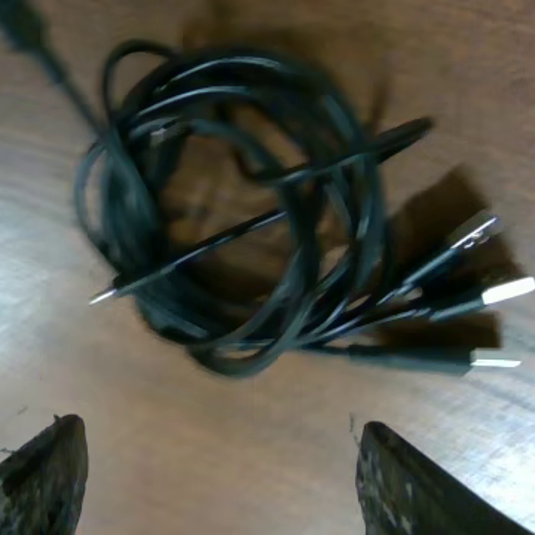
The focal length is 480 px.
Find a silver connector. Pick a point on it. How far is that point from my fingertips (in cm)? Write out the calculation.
Where the fingertips would meet: pixel (225, 443), depth ≈ 9.5 cm
Silver connector: pixel (473, 232), depth ≈ 14.5 cm
Ahead = object depth - fingertip depth = 14.5 - 9.5 = 5.0 cm
Right of the fingertips ≈ 7.5 cm
Down from the fingertips ≈ -4.5 cm
Distance = √(ahead² + right² + down²) = √(5.0² + 7.5² + (-4.5)²) = 10.1 cm
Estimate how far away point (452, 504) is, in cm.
6.1
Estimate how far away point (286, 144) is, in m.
0.15
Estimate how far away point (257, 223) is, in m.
0.16
